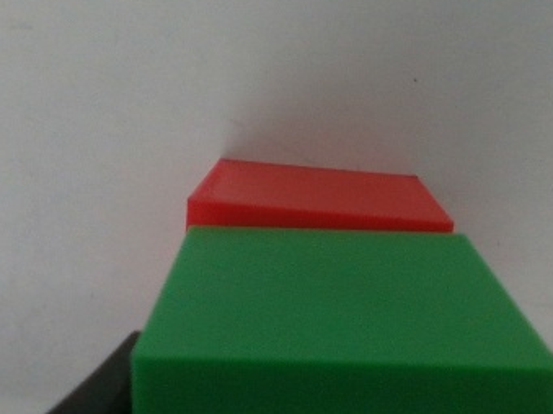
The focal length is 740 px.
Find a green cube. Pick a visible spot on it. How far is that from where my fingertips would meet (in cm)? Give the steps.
Where the fingertips would meet: at (327, 387), depth ≈ 11.9 cm
Green cube: at (343, 354), depth ≈ 9.2 cm
Ahead = object depth - fingertip depth = 9.2 - 11.9 = -2.7 cm
Right of the fingertips ≈ 0.1 cm
Down from the fingertips ≈ -1.1 cm
Total distance = sqrt(ahead^2 + right^2 + down^2) = sqrt((-2.7)^2 + 0.1^2 + (-1.1)^2) = 2.9 cm
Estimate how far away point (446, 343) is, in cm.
9.7
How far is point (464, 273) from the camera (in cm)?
12.6
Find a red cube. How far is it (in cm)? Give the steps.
Position in the image: (318, 199)
Edge pixels: (193, 192), (434, 198)
Span in the image = sqrt((434 - 193)^2 + (198 - 192)^2) = 241 px
Real span ≈ 5.4 cm
Depth = focal length * real span / span in the image = 740 * 5.4 / 241 = 16.6 cm
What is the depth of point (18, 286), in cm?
19.1
